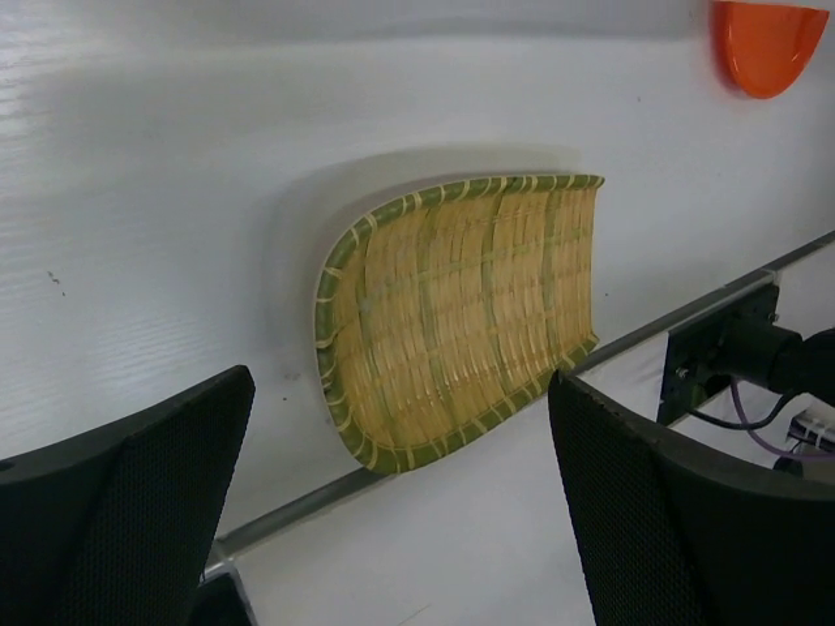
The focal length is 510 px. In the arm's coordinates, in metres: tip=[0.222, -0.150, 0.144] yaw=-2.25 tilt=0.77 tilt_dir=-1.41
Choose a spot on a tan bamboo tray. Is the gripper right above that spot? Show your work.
Tan bamboo tray: at (453, 296)
Spot straight below the gripper: (261, 275)
Offset right in the image ≈ 0.116 m
Offset up in the image ≈ -0.029 m
Image right, in the arm's axes = (cos(yaw), sin(yaw)) = (cos(-2.25), sin(-2.25)) = (-0.628, -0.778)
Image up, in the arm's axes = (-sin(yaw), cos(yaw)) = (0.778, -0.628)
Move = offset right · image right + offset up · image up = 0.116 · (-0.628, -0.778) + (-0.029) · (0.778, -0.628) = (-0.095, -0.072) m
Target = tip + move = (0.222, -0.150) + (-0.095, -0.072) = (0.127, -0.222) m
Length of the move = √((-0.095)² + (-0.072)²) = 0.119 m
Lined up (within 0.02 m)? 0.119 ≥ 0.02, so no
